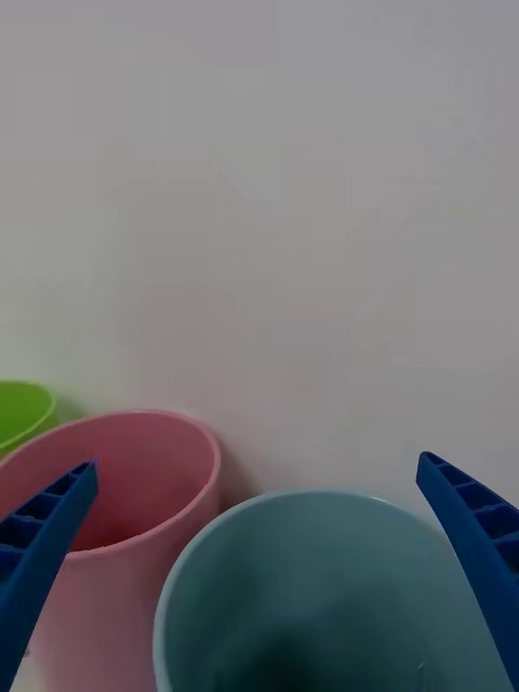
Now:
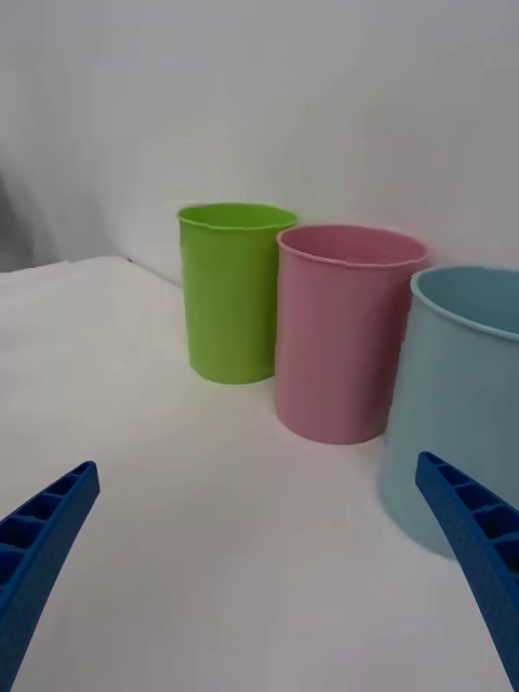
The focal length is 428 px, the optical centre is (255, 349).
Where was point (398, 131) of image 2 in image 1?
[148, 294]
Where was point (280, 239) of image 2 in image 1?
out of view
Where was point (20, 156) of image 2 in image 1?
out of view
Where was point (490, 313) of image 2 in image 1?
[308, 551]
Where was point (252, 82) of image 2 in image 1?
out of view
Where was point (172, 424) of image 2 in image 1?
out of view
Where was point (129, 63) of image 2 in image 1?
out of view
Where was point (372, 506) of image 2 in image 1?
out of view
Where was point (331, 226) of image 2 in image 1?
[92, 421]
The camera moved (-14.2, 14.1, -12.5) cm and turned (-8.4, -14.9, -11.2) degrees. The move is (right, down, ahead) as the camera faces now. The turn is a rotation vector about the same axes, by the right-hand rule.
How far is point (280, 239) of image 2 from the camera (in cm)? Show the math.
Same point in image 1: out of view, so can't triangulate
Depth ≈ 46.1 cm
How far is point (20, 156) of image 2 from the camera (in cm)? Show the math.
Same point in image 1: out of view, so can't triangulate
Depth ≈ 143.2 cm
